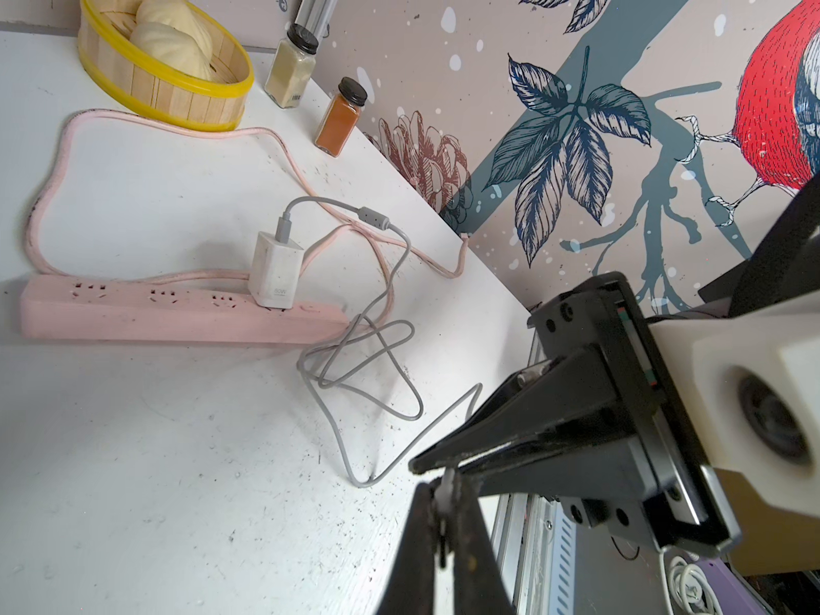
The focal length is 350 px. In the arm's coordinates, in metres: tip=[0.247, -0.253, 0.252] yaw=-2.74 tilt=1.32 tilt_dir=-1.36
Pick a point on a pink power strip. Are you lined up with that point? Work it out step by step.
Pink power strip: pixel (159, 314)
Spot straight below the gripper: (223, 599)
Gap right in the picture: about -0.116 m
Gap up in the picture: about 0.147 m
Picture right, in the arm's axes = (cos(yaw), sin(yaw)) = (cos(-2.74), sin(-2.74)) = (-0.920, -0.391)
Picture up, in the arm's axes = (-sin(yaw), cos(yaw)) = (0.391, -0.920)
Move = gap right * picture right + gap up * picture up = -0.116 * (-0.920, -0.391) + 0.147 * (0.391, -0.920) = (0.164, -0.090) m
Target = tip + move = (0.247, -0.253) + (0.164, -0.090) = (0.411, -0.343) m
Distance to move = sqrt(0.164^2 + (-0.090)^2) = 0.187 m
Lined up (within 0.02 m)? 0.187 >= 0.02, so no
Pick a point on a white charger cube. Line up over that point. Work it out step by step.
White charger cube: pixel (275, 272)
Spot straight below the gripper: (223, 599)
Gap right in the picture: about -0.056 m, after correcting for the viewing angle (in raw pixels, the point is right of the landing spot)
Gap up in the picture: about 0.208 m
Picture right, in the arm's axes = (cos(yaw), sin(yaw)) = (cos(-2.74), sin(-2.74)) = (-0.920, -0.391)
Picture up, in the arm's axes = (-sin(yaw), cos(yaw)) = (0.391, -0.920)
Move = gap right * picture right + gap up * picture up = -0.056 * (-0.920, -0.391) + 0.208 * (0.391, -0.920) = (0.133, -0.169) m
Target = tip + move = (0.247, -0.253) + (0.133, -0.169) = (0.380, -0.422) m
Distance to move = sqrt(0.133^2 + (-0.169)^2) = 0.215 m
Lined up already (within 0.02 m)? 0.215 >= 0.02, so no
